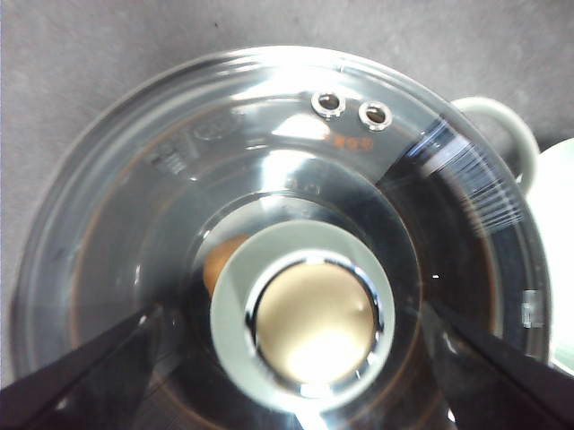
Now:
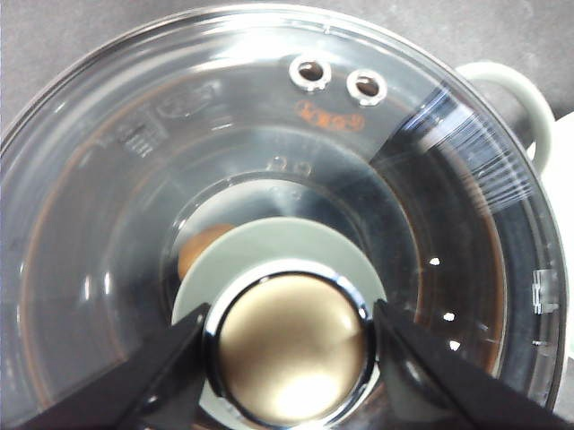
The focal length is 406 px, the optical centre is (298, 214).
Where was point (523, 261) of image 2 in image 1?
[514, 280]
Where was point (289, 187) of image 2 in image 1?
[301, 204]
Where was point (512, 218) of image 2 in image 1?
[505, 240]
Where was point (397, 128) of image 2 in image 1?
[402, 154]
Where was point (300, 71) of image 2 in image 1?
[320, 101]
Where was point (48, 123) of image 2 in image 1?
[103, 145]
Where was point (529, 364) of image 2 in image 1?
hidden
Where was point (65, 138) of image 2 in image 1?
[115, 158]
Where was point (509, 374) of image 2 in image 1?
hidden
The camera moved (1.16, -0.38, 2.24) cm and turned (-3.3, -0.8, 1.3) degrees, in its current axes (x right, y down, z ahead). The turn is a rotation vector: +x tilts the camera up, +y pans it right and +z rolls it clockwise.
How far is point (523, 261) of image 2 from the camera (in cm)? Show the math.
Same point in image 1: (514, 280)
Lens distortion: small
Without the rotation = (514, 280) rotated by (3.3, 0.8, -1.3) degrees = (521, 252)
Disparity in y = 252 - 261 = -9 px, too small to triangulate
Depth by eye ≈ 18.2 cm
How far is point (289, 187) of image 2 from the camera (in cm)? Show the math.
Same point in image 1: (301, 204)
Lens distortion: small
Without the rotation = (301, 204) rotated by (3.3, 0.8, -1.3) degrees = (306, 180)
Disparity in x = 306 - 289 = 17 px
Pixels from centre = 306 - 298 = 8 px
Depth = (focal length · move right - pixels from centre · move ahead) / disparity = (406 · 1.16 - 8 · 2.24) / 17 = (470.96 - 17.92) / 17 = 453.04 / 17 = 26.6 cm
